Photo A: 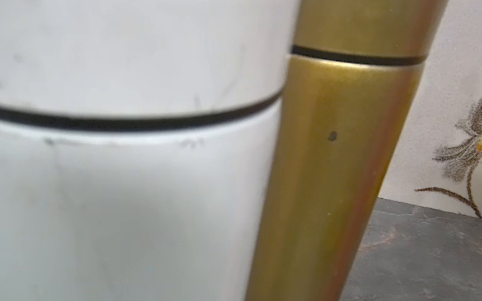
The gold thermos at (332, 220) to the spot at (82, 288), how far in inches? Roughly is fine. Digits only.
4
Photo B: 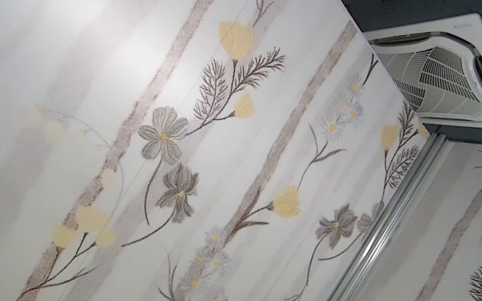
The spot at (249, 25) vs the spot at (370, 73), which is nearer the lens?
spot at (249, 25)
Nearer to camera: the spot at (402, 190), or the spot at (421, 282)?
spot at (421, 282)
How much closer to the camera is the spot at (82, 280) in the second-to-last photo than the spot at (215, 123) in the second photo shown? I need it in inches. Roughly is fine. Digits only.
26
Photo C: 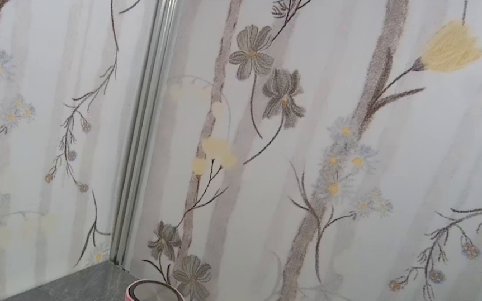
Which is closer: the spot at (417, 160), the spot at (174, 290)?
spot at (174, 290)
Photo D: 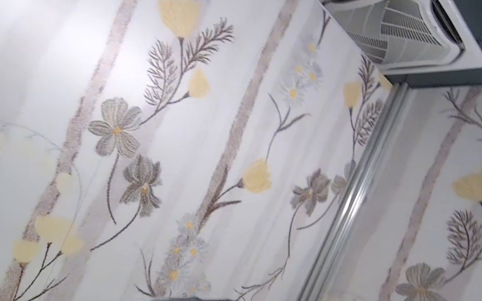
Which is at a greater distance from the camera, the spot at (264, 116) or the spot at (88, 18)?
spot at (264, 116)
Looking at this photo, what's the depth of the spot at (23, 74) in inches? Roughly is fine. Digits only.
21
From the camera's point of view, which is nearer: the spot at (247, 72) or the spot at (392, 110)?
spot at (247, 72)
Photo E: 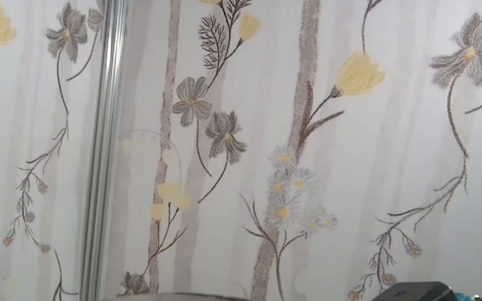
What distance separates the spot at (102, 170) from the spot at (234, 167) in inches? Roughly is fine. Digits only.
13
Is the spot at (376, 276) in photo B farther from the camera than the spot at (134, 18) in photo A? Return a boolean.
True
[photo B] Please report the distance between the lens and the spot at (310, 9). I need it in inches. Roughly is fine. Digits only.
32
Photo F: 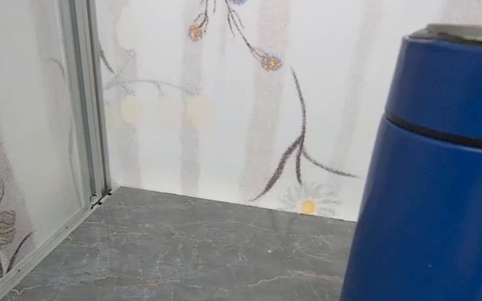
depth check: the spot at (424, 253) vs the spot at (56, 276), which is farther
spot at (56, 276)
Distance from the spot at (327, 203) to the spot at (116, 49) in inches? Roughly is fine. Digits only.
13
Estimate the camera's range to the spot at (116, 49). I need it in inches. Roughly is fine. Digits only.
19
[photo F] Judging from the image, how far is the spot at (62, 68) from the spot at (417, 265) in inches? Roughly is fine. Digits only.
18
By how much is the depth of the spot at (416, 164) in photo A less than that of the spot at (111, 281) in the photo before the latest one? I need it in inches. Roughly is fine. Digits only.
15
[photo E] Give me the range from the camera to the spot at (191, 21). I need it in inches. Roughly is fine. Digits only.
34
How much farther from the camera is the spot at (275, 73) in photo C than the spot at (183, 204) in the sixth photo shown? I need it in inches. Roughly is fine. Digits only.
12
